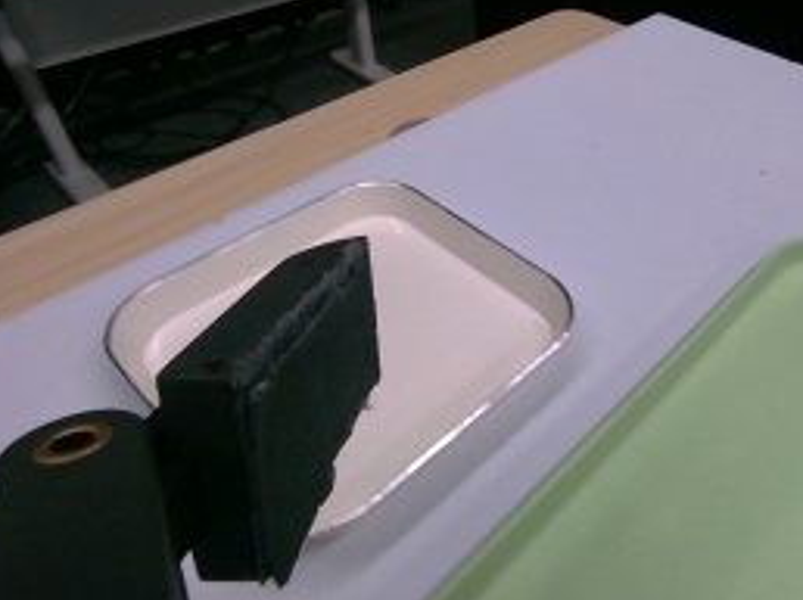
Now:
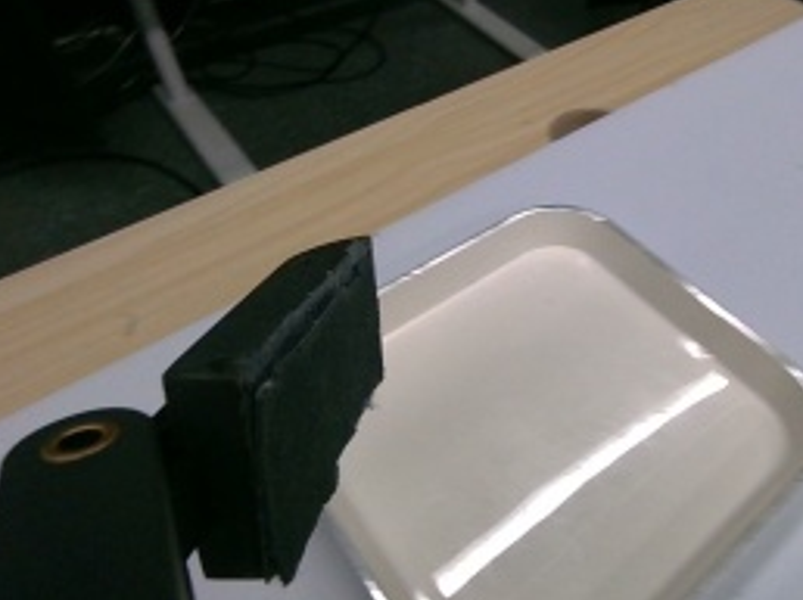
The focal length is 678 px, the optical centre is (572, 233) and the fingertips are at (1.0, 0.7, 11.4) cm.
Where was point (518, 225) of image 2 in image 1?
[339, 199]
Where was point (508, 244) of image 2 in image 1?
[330, 216]
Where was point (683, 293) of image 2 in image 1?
[477, 240]
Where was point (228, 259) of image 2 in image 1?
[87, 256]
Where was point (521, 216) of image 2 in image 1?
[342, 191]
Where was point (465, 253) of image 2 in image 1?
[287, 225]
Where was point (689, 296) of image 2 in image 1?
[482, 242]
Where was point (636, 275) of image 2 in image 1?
[441, 231]
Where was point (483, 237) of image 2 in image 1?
[305, 211]
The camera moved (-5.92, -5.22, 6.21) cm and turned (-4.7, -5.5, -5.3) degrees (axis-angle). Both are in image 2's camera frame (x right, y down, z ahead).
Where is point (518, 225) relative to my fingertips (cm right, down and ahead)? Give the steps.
Same point in image 1: (339, 199)
Lens distortion: small
With the camera's turn undone = (339, 199) rotated by (4.7, 5.5, 5.3) degrees = (414, 127)
Shift in x = 414 - 518 = -104 px
Pixels from centre = 414 - 572 = -158 px
Depth = (focal length × move right - pixels from centre × move ahead) / shift = (678 × (-5.92) - (-158) × 6.21) / (-104) = (-4013.76 - (-981.18)) / (-104) = -3032.58 / (-104) = 29.2 cm
Right of the camera = (x - centre x) × depth / focal length = (518 - 572) × 29.2 / 678 = -2.3 cm
Down from the camera = (y - centre y) × depth / focal length = (225 - 233) × 29.2 / 678 = -0.3 cm
Offset = (right, down, depth) - fingertips = (-2.3, -0.3, 29.2) - (1.0, 0.7, 11.4) = (-3.3, -1.0, 17.8) cm
Between the fingers? no
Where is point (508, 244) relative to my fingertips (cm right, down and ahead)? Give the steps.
Same point in image 1: (330, 216)
Lens distortion: small
With the camera's turn undone = (330, 216) rotated by (4.7, 5.5, 5.3) degrees = (405, 143)
Shift in x = 405 - 508 = -103 px
Pixels from centre = 405 - 572 = -167 px
Depth = (focal length × move right - pixels from centre × move ahead) / shift = (678 × (-5.92) - (-167) × 6.21) / (-103) = (-4013.76 - (-1037.07)) / (-103) = -2976.69 / (-103) = 28.9 cm
Right of the camera = (x - centre x) × depth / focal length = (508 - 572) × 28.9 / 678 = -2.7 cm
Down from the camera = (y - centre y) × depth / focal length = (244 - 233) × 28.9 / 678 = 0.5 cm
Offset = (right, down, depth) - fingertips = (-2.7, 0.5, 28.9) - (1.0, 0.7, 11.4) = (-3.7, -0.2, 17.5) cm
Between the fingers? no
